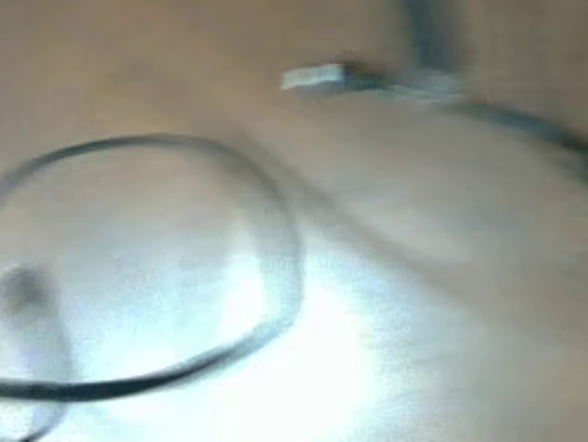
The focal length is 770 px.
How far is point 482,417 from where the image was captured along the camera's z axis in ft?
0.78

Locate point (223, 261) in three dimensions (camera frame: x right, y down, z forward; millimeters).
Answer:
(-29, 17, 340)

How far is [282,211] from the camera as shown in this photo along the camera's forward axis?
12.37 inches

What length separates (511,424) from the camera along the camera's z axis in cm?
23.0

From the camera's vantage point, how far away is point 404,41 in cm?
27.1

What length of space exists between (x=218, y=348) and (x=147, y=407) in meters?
0.06

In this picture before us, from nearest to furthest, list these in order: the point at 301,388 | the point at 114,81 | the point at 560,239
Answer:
the point at 560,239 → the point at 301,388 → the point at 114,81

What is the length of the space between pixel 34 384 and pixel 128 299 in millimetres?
111

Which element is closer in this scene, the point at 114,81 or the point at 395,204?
the point at 395,204

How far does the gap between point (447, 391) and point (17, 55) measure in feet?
1.22

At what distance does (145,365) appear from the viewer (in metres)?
0.38

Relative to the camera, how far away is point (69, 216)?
44.4 cm

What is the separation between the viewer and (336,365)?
28.6 centimetres

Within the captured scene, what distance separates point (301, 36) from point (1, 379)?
1.010ft

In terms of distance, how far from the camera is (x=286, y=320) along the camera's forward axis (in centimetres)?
30.8

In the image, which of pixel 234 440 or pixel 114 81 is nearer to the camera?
pixel 234 440

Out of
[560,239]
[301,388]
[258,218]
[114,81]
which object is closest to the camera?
[560,239]

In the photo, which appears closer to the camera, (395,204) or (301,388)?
(395,204)

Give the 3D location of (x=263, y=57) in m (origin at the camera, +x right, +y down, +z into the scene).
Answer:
(-0.012, -0.069, 0.329)

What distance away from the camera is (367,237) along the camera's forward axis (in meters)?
0.28

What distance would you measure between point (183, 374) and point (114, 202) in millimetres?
103

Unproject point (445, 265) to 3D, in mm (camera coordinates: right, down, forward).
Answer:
(51, 15, 252)

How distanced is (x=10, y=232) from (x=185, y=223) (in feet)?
0.60
